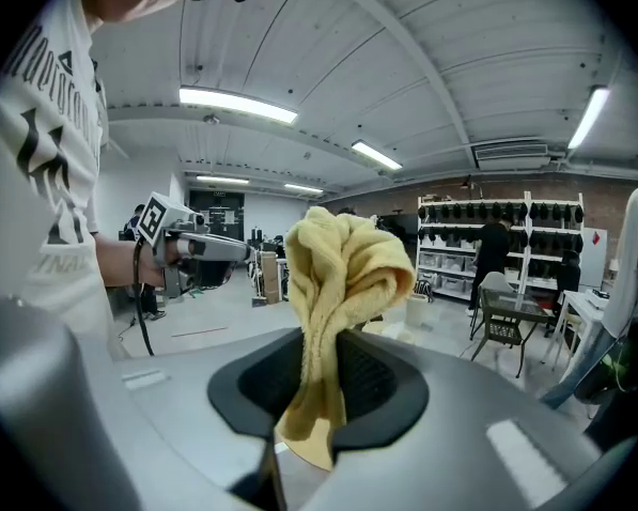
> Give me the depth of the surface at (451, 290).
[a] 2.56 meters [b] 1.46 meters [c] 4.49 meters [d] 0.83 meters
a
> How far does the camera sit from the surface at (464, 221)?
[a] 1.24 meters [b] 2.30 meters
b
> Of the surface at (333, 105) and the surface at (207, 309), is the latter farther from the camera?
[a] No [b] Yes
b
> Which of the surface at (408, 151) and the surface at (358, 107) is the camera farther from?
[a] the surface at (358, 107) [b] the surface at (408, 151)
b
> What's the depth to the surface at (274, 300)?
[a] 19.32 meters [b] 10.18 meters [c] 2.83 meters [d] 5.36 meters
c
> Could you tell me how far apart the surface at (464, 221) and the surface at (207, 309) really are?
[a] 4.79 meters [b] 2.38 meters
a
